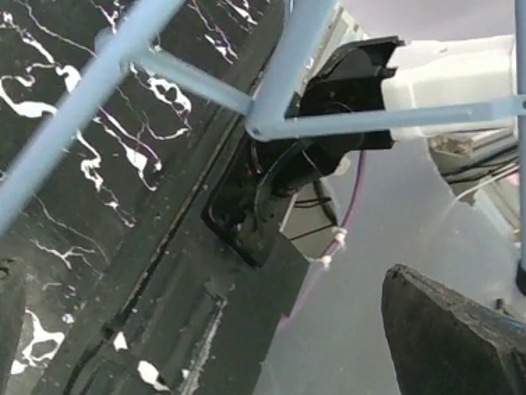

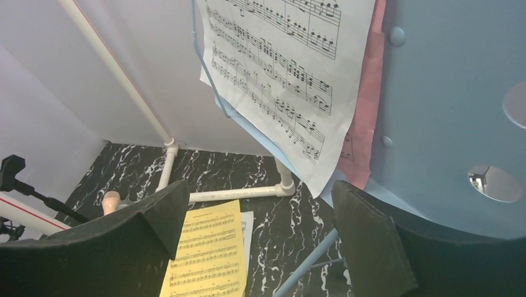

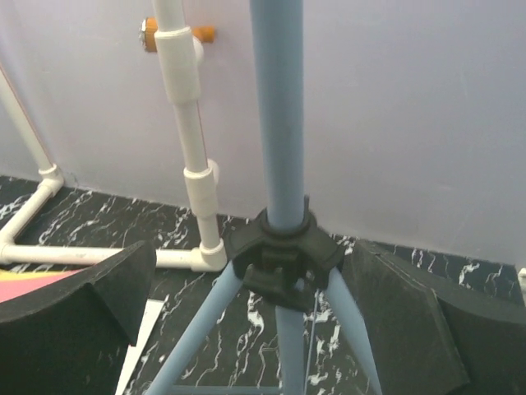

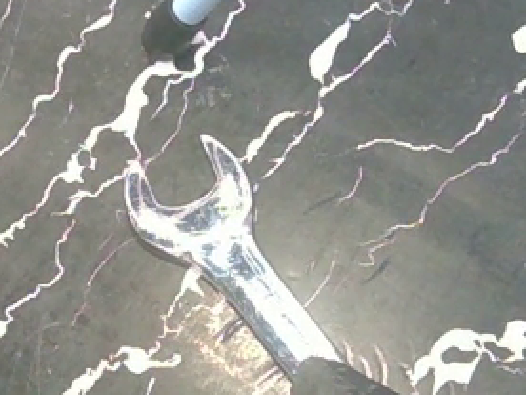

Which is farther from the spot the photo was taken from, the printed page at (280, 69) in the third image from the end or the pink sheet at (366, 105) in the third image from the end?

The printed page

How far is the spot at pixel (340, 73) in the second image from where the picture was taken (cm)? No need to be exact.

Around 14 cm

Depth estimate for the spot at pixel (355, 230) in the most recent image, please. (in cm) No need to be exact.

Around 31 cm

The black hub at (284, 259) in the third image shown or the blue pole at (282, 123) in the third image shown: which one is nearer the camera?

The blue pole

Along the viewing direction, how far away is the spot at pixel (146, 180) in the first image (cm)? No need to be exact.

Around 45 cm

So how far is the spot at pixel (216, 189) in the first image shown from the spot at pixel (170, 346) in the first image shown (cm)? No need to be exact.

Around 14 cm

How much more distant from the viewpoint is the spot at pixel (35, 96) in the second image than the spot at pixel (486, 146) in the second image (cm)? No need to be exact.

Around 68 cm

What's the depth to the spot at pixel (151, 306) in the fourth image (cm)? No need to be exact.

Around 30 cm

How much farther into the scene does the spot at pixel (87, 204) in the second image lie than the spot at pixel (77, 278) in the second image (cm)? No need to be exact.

Around 76 cm

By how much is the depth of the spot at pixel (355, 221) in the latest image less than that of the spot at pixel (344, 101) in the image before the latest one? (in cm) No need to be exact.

13 cm

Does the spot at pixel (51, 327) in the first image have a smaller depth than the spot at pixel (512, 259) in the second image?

No

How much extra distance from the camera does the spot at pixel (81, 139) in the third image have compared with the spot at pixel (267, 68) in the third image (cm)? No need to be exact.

Around 50 cm

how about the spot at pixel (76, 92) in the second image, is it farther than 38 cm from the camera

Yes

